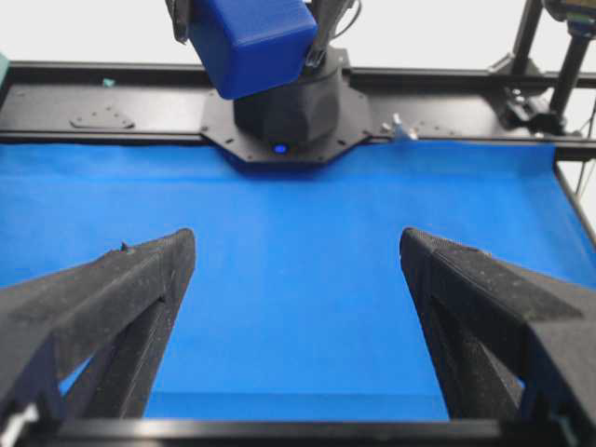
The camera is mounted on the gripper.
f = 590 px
Give the pixel coordinates of a black frame rail. Answer: (467, 88)
closer to camera: pixel (138, 238) or pixel (339, 106)? Answer: Pretty sure it's pixel (138, 238).
Can you measure pixel (299, 184) to pixel (189, 57) in m? Answer: That's roughly 0.340 m.
